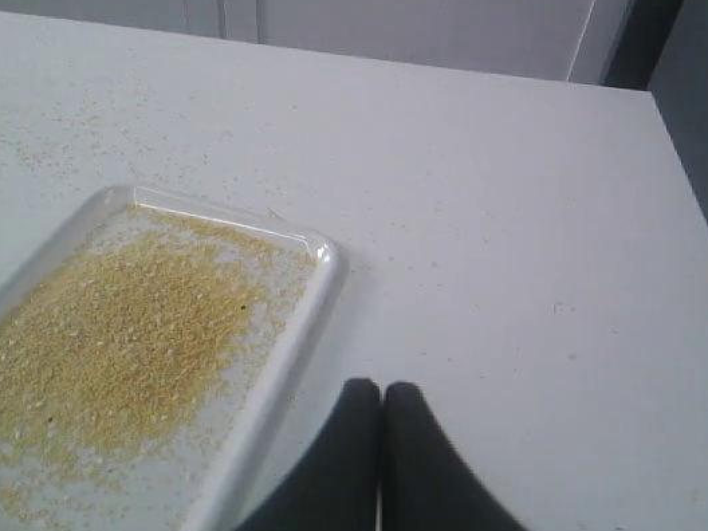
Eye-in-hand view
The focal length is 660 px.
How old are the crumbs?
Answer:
I can't tell their age from a photo.
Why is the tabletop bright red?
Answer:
It isn't; it's white.
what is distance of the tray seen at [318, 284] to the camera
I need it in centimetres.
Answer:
45.8
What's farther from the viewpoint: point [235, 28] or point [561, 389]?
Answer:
point [235, 28]
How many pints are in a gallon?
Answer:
There are eight pints in a gallon.
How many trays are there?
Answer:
Just one.
